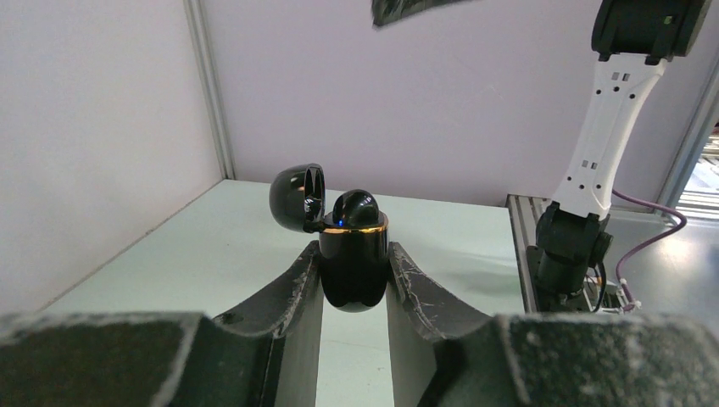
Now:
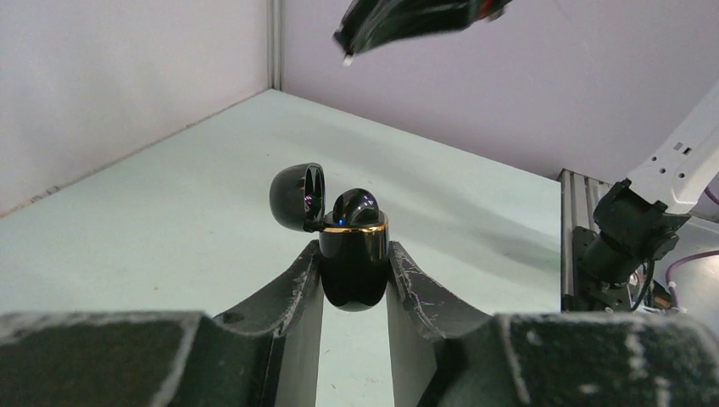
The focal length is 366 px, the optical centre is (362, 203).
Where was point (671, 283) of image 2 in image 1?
[622, 280]
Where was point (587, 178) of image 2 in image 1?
[531, 198]
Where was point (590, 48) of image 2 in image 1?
[498, 89]
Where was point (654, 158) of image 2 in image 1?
[569, 178]
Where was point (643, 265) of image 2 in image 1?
[595, 270]
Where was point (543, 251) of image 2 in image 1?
[503, 277]
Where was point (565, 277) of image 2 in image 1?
[526, 297]
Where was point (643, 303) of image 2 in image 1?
[602, 305]
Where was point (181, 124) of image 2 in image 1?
[140, 231]
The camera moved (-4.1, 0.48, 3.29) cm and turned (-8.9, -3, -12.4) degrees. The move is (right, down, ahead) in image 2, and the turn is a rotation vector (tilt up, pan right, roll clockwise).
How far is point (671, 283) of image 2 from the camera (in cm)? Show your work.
Match in image 1: (622, 280)
Lens distortion: small
With the camera's turn undone = (622, 280) rotated by (8.9, 3, 12.4) degrees = (626, 280)
Parallax in x = 626 - 671 = -45 px
Pixels from centre = 626 - 362 = 264 px
Depth = (focal length * move right - pixels from centre * move ahead) / parallax = (366 * (-4.1) - 264 * 3.29) / (-45) = (-1500.6 - 868.56) / (-45) = -2369.16 / (-45) = 52.6 cm
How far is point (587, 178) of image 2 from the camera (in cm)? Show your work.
Match in image 1: (531, 198)
Lens distortion: small
With the camera's turn undone = (531, 198) rotated by (8.9, 3, 12.4) degrees = (559, 180)
Parallax in x = 559 - 587 = -28 px
Pixels from centre = 559 - 362 = 197 px
Depth = (focal length * move right - pixels from centre * move ahead) / parallax = (366 * (-4.1) - 197 * 3.29) / (-28) = (-1500.6 - 648.13) / (-28) = -2148.73 / (-28) = 76.7 cm
